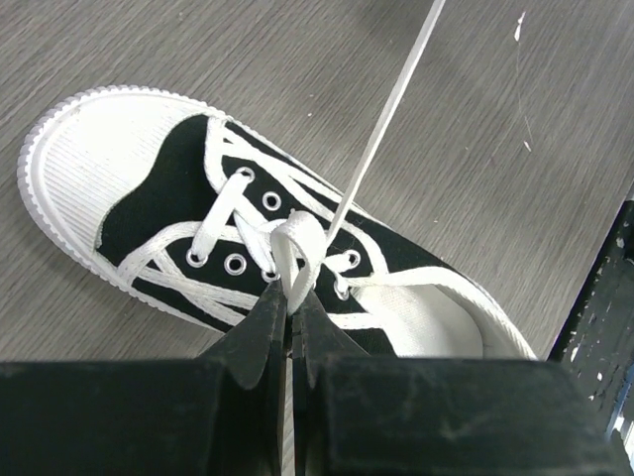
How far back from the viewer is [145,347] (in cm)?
20.2

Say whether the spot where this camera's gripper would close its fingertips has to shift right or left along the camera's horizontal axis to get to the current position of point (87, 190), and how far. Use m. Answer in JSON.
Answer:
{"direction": "left", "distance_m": 0.079}

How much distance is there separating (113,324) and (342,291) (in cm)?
11.2

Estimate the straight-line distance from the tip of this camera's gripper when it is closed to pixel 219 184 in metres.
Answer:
0.058

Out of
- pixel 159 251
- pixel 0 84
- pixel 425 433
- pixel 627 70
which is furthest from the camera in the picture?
pixel 627 70

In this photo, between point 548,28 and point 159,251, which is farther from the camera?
point 548,28

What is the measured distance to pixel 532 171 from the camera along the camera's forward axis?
309 mm

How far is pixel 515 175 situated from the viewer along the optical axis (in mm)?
303

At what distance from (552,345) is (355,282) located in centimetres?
20.1

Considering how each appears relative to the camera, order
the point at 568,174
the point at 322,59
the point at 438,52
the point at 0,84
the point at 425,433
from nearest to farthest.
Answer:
the point at 425,433 < the point at 0,84 < the point at 322,59 < the point at 438,52 < the point at 568,174

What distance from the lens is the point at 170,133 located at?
0.179 m

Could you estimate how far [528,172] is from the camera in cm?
30.8

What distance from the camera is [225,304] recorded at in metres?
0.168

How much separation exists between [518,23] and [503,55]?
3.2 centimetres

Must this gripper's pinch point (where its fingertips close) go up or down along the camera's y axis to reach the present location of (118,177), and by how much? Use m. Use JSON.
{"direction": "up", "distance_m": 0.043}

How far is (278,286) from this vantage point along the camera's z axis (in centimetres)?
13.9

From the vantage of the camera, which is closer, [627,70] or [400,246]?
[400,246]

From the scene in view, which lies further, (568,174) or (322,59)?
(568,174)

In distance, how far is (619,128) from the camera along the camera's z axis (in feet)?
1.147

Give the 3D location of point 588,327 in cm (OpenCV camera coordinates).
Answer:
(19.5, 6.4, 31.5)

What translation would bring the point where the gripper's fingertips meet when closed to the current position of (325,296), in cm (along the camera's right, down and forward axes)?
(1.4, 0.3, 1.4)

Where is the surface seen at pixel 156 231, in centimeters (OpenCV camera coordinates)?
(-6.5, -0.3, 16.9)

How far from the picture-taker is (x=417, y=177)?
27.1cm

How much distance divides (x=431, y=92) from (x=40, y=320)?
0.258 metres

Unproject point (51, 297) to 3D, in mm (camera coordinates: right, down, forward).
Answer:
(-121, 27, 188)

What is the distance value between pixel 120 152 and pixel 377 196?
147 mm
